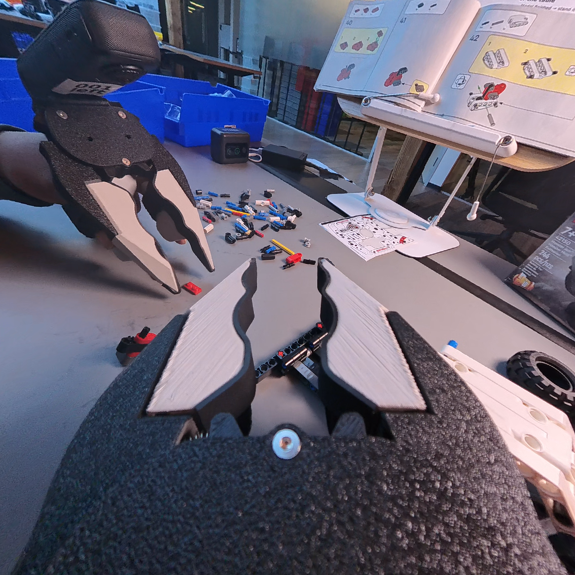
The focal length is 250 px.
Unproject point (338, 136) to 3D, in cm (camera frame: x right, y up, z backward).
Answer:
(97.7, 287.8, -464.1)

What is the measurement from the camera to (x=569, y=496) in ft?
0.29

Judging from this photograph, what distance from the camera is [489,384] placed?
0.397ft

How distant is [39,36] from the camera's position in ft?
0.48

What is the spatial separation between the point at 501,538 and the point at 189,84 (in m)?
0.93

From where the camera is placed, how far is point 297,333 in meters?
0.23

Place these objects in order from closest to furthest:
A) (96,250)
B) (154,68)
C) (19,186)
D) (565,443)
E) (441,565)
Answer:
(441,565)
(565,443)
(154,68)
(19,186)
(96,250)

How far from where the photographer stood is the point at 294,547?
0.04 meters

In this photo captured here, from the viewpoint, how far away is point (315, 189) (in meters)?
0.52

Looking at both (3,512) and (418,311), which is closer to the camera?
(3,512)

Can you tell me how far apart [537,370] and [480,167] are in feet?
14.21

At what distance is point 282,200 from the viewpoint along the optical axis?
44.9 centimetres

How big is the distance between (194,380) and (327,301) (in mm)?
57

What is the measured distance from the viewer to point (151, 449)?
55 mm

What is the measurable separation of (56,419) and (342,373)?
18.1 centimetres

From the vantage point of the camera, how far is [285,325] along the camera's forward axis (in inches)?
9.21

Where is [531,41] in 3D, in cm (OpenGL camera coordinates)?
(28.0, 28.2, -27.7)

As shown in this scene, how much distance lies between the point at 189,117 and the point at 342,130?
509.4 centimetres

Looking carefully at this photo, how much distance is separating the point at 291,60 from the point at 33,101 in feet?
18.50

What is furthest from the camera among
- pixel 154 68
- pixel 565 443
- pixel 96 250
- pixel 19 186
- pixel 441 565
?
pixel 96 250

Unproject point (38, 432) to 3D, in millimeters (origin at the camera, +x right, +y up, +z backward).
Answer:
(-143, -83, -143)

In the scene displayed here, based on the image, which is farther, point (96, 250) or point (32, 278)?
point (96, 250)

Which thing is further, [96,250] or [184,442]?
[96,250]
